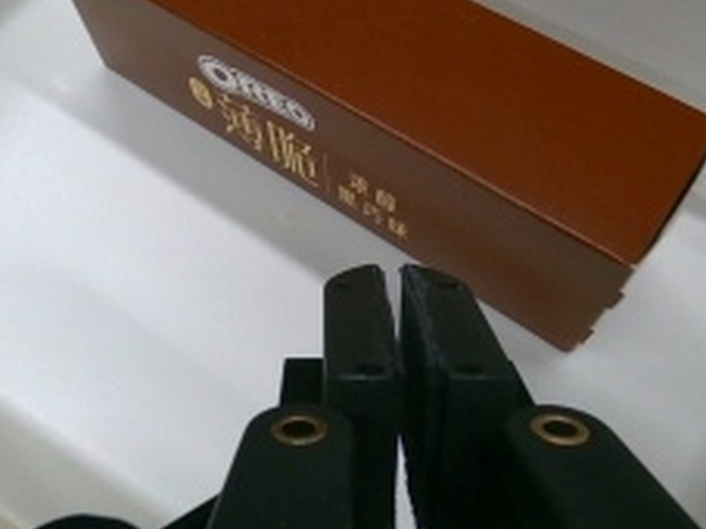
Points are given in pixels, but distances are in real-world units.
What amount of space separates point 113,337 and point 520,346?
0.393 ft

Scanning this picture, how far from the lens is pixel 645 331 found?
0.653 feet

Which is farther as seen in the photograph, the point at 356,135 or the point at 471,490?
the point at 356,135

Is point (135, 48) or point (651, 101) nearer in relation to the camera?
point (651, 101)

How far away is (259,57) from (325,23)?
0.020 m

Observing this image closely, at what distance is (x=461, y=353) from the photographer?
0.081 m

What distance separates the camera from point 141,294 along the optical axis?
205 mm

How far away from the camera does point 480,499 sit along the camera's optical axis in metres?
0.079

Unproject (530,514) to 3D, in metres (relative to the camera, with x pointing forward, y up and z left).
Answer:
(0.064, -0.024, -0.017)

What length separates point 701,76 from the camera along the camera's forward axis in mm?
206

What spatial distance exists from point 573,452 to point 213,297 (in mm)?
151

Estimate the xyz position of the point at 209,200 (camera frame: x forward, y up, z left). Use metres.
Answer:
(0.220, 0.021, 0.047)

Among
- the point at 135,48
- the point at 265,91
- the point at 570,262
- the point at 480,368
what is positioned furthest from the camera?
the point at 135,48

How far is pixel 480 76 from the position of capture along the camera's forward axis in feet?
0.565

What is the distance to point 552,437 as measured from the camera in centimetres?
7.2

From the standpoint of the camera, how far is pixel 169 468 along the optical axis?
180 mm

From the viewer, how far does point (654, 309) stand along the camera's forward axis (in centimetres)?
20.3

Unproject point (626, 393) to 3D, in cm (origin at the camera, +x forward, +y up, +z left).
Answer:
(19.0, -3.6, -7.7)

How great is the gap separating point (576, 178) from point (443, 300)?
0.079 m

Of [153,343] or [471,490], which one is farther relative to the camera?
[153,343]

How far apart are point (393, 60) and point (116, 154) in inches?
4.18

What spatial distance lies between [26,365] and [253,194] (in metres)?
0.087

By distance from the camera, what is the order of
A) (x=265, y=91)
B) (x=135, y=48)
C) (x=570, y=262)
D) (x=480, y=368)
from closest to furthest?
(x=480, y=368) < (x=570, y=262) < (x=265, y=91) < (x=135, y=48)
